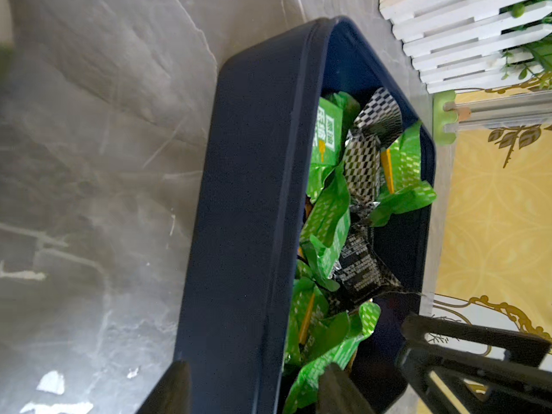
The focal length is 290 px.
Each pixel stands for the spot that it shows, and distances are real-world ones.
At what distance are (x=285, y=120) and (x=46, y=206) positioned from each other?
3.56 inches

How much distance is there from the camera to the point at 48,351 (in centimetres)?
9.4

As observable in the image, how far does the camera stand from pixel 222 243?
12.6cm

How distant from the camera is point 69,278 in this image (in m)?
0.098

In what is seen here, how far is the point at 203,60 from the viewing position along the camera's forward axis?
0.456 ft

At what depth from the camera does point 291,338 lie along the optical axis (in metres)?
0.162

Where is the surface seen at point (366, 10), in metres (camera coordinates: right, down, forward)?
(0.079, -0.165, 0.273)

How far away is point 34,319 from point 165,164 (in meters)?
0.072

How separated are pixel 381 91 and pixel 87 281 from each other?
0.176 meters

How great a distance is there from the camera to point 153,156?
0.398 ft

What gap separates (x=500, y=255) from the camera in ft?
1.907

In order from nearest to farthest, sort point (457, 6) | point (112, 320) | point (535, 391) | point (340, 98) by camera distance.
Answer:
1. point (112, 320)
2. point (535, 391)
3. point (340, 98)
4. point (457, 6)

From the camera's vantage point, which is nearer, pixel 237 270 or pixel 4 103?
pixel 4 103

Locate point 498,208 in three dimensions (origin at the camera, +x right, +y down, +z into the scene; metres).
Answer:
(0.425, 0.003, 0.602)

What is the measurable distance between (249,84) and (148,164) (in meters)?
0.055

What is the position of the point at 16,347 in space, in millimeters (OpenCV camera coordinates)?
(-86, 43, 87)

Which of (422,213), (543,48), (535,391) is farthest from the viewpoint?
(543,48)

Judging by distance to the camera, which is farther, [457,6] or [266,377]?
[457,6]

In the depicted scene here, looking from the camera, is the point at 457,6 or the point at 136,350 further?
the point at 457,6

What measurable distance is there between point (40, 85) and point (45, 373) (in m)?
0.092

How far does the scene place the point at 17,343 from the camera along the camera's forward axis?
0.087m

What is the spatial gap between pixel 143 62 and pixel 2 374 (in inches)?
4.56

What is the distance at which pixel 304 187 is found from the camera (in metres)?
0.109
